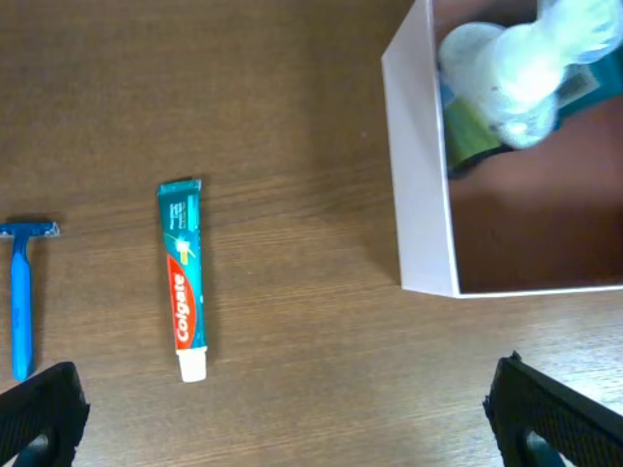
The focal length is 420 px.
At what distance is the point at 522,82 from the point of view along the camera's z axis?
0.711ft

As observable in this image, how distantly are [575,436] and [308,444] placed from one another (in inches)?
10.94

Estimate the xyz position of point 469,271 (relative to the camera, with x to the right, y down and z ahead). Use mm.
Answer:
(124, 30, 339)

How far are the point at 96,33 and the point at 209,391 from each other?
0.952 feet

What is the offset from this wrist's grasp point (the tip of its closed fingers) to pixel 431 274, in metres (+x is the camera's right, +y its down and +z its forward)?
(0.082, -0.008, 0.178)

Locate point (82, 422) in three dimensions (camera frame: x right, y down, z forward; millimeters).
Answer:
(-52, 43, 93)

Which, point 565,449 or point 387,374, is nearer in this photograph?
point 565,449

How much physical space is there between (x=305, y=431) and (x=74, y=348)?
182 millimetres

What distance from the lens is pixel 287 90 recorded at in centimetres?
33.5

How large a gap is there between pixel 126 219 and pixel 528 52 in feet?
0.907

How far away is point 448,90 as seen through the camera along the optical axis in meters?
0.254

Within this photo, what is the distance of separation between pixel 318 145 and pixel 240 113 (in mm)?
66

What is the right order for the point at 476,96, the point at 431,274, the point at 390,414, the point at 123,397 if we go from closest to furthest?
the point at 476,96 → the point at 431,274 → the point at 123,397 → the point at 390,414

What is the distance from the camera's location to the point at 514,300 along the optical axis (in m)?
0.343

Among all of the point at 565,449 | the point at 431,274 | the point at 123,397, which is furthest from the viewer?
the point at 123,397

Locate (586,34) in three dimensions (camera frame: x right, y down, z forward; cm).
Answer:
(11.6, -8.4, 18.2)

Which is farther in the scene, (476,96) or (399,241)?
(399,241)

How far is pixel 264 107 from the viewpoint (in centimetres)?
33.2

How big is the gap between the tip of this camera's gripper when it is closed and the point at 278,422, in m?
0.243

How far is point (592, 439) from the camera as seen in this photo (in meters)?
0.067

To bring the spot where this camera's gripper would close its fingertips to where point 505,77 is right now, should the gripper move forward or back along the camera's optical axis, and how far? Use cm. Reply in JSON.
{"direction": "forward", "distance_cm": 12.4}

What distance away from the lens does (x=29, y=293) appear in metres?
0.291

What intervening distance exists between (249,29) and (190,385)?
0.924 feet

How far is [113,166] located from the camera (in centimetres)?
31.3

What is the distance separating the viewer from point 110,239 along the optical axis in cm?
30.9

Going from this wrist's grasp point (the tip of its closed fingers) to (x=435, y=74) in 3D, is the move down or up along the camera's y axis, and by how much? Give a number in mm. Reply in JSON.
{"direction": "up", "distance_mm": 128}

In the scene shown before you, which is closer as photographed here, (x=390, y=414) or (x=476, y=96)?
(x=476, y=96)
